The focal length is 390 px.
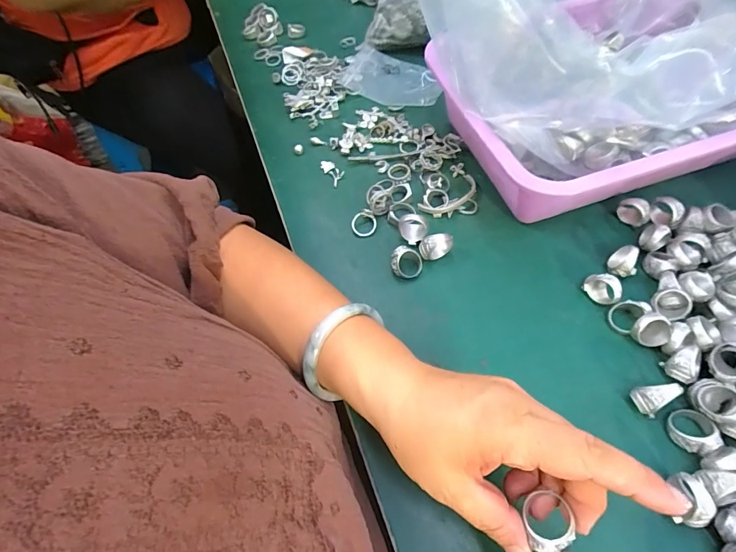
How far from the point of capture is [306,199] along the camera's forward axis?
15.31 inches

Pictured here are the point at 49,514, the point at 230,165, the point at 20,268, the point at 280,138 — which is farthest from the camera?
the point at 230,165

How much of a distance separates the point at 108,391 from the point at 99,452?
2.1 cm

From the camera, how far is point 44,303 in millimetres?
143

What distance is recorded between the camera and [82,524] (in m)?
0.120

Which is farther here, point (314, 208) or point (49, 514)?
point (314, 208)

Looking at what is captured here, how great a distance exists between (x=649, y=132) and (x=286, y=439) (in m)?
0.360

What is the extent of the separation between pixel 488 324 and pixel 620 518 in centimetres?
14.4

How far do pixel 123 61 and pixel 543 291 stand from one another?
80.5 cm

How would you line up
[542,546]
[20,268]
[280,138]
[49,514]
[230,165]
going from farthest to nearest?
[230,165], [280,138], [542,546], [20,268], [49,514]

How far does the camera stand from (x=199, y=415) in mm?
157

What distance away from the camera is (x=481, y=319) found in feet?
1.030

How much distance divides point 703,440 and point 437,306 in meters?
0.190

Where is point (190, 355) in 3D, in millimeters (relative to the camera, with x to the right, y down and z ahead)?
(-79, 35, 172)

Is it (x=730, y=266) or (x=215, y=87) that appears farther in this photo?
(x=215, y=87)

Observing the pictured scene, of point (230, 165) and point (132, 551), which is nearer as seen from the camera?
point (132, 551)

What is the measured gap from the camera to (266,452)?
0.557 feet

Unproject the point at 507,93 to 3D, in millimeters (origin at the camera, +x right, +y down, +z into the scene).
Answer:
(125, -164, 349)

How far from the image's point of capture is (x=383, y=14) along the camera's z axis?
1.556 ft

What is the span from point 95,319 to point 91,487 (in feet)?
0.197

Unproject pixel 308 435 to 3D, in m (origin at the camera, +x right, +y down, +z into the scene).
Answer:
(-0.030, 0.080, 0.195)

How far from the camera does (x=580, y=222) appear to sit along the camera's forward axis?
14.02 inches

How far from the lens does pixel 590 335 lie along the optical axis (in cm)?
30.4
